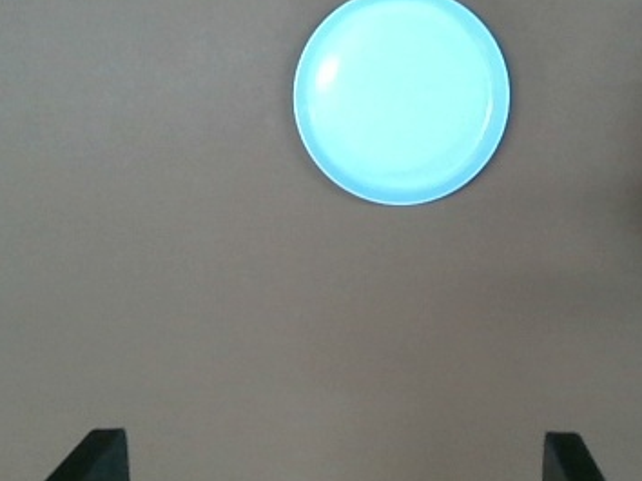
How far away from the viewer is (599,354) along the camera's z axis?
635mm

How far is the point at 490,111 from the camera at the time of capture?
0.596 meters

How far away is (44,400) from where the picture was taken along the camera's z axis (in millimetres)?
706

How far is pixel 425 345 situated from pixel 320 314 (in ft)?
0.334

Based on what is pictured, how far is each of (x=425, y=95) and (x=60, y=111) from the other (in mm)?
330

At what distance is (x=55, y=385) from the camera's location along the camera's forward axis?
2.303 feet

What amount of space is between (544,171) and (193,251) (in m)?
0.328

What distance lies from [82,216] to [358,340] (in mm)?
279

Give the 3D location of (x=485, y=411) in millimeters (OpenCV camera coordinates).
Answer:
(155, 160, 658)

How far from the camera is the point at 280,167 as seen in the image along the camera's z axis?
0.638 metres

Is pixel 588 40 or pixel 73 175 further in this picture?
pixel 73 175

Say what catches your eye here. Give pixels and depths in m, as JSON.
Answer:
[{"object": "blue plate", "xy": [401, 97], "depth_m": 0.608}]

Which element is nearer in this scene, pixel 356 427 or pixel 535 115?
pixel 535 115

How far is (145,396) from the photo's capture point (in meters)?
0.694

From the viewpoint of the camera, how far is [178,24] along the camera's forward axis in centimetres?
62.5

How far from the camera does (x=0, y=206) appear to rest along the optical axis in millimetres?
675

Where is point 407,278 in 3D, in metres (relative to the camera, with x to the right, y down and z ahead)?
(0.080, 0.035, 0.643)

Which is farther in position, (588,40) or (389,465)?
(389,465)
